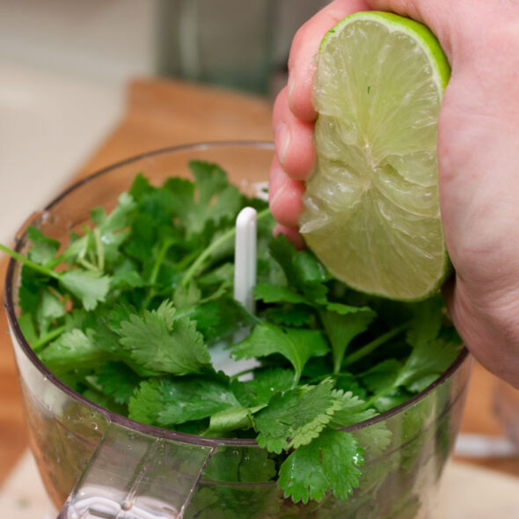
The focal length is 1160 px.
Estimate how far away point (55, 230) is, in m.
0.306
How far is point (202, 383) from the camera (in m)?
0.249
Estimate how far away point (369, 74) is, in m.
0.245
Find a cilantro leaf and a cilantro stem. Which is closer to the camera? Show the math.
Cilantro leaf: pixel (180, 399), depth ≈ 24.8 cm
Cilantro stem: pixel (213, 249), depth ≈ 28.7 cm
Comparison: 24.8 < 28.7
Closer: cilantro leaf
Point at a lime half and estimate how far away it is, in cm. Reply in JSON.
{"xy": [379, 157], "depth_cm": 24.9}
